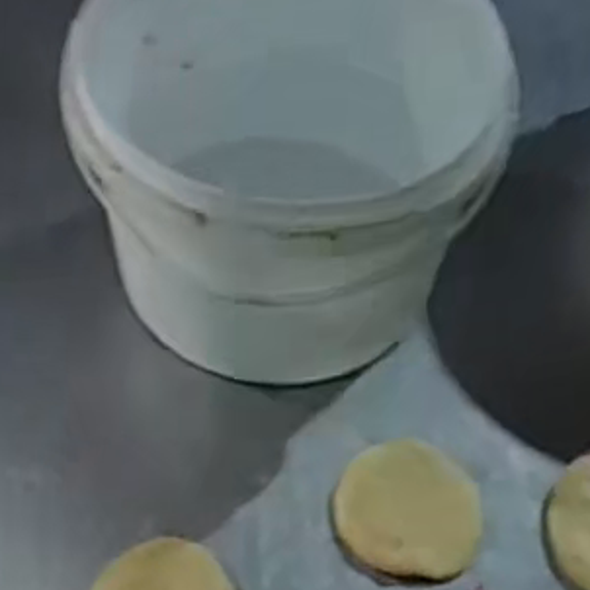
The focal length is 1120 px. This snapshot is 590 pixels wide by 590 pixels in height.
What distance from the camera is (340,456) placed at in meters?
0.630

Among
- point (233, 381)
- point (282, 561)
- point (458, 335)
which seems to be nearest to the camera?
point (282, 561)

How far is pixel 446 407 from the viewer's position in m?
0.655

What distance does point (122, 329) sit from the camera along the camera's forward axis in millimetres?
671

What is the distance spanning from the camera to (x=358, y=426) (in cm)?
64.4

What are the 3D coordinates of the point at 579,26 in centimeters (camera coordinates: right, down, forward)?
(20.3, -19.0, 83.7)

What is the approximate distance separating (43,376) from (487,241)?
309mm

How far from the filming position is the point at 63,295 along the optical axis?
686 mm

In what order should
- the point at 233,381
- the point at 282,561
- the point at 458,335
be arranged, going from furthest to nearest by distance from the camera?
the point at 458,335
the point at 233,381
the point at 282,561

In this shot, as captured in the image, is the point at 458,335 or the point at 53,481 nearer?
the point at 53,481

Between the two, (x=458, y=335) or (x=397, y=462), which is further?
(x=458, y=335)

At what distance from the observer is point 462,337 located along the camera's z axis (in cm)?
75.1

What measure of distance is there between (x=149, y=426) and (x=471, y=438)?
18.5 centimetres

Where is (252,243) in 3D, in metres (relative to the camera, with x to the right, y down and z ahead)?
(-0.020, -0.024, 0.538)

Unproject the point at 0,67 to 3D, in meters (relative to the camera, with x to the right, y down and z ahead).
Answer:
(-0.198, -0.152, 0.766)

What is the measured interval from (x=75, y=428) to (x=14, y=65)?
27.5 centimetres

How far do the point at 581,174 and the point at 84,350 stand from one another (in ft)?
1.161

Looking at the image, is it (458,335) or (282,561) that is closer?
(282,561)

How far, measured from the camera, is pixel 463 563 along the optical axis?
0.590m

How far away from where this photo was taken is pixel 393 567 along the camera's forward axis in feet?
1.882

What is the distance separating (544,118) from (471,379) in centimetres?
18.5

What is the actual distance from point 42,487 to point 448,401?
0.786 feet

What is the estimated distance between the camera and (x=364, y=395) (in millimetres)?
660
